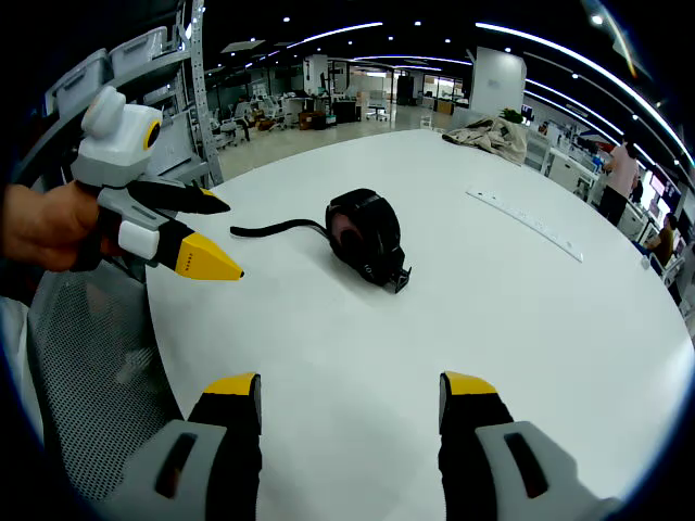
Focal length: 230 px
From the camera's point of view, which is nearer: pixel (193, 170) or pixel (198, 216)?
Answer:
pixel (198, 216)
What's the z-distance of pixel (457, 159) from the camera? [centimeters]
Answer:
60.3 centimetres
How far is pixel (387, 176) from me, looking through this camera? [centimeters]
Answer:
46.6 centimetres
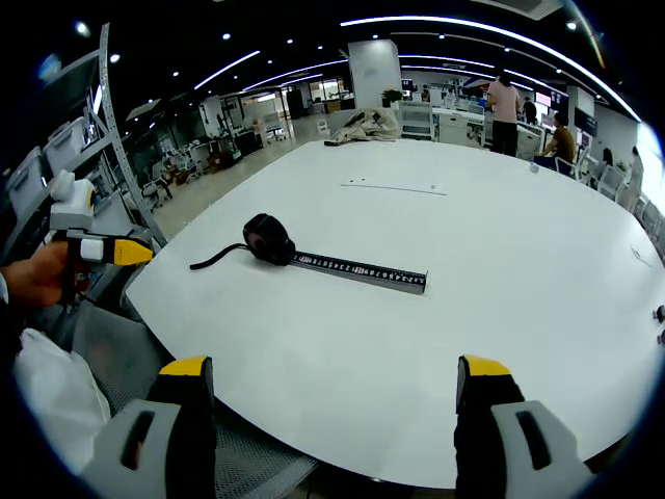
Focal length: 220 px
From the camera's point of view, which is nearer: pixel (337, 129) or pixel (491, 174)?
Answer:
pixel (491, 174)
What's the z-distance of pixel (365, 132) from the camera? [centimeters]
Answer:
99.9 centimetres
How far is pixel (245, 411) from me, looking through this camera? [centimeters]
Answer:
20.3 centimetres
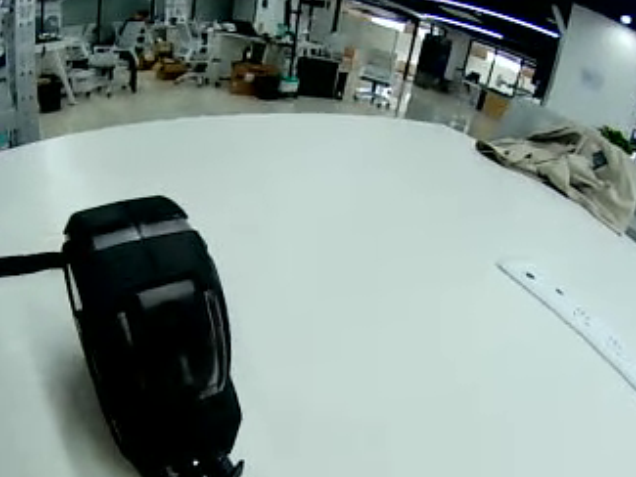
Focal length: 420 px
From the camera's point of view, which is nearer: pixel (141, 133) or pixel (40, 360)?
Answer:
pixel (40, 360)
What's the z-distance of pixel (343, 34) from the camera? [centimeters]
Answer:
526.1 centimetres
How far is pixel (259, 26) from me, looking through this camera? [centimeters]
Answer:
475.2 centimetres
